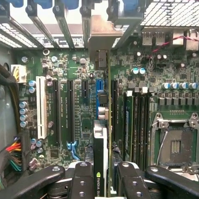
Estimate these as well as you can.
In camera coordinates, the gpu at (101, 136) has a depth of 0.13 metres.
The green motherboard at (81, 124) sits 0.24 metres from the camera.
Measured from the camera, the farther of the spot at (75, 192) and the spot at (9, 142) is the spot at (9, 142).
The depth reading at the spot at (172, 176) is 0.09 metres.
